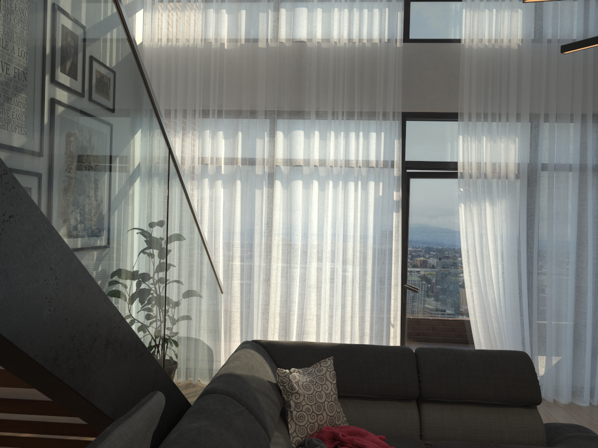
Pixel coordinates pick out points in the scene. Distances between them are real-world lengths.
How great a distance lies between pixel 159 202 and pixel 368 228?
289cm

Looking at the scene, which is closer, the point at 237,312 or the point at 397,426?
the point at 397,426

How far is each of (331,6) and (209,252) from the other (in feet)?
9.16

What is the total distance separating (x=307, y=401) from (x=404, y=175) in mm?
2630

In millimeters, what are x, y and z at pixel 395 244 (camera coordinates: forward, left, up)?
(4444, -824, -178)

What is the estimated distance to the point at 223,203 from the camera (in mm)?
4542

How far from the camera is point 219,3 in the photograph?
4.53 m

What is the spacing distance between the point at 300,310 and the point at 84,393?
3255mm

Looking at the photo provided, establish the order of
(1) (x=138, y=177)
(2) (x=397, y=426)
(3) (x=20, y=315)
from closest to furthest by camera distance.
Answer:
(3) (x=20, y=315), (1) (x=138, y=177), (2) (x=397, y=426)

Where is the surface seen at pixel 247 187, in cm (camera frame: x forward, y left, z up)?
(463, 46, 33)

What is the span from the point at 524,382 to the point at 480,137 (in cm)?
226

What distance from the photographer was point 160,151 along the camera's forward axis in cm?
196

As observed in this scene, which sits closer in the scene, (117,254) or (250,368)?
(117,254)

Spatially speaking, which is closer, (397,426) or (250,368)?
(250,368)

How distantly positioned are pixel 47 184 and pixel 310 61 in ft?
11.9

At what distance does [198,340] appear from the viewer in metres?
2.58

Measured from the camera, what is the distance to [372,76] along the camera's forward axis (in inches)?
180

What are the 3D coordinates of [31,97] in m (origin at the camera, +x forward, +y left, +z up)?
(1.13, 0.58, 0.28)

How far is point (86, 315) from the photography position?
1312 millimetres

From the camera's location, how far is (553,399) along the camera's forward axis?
14.5 feet

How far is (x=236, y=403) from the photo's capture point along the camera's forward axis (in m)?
2.09

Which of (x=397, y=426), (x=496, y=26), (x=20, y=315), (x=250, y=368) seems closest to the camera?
(x=20, y=315)

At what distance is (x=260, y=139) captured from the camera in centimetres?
451
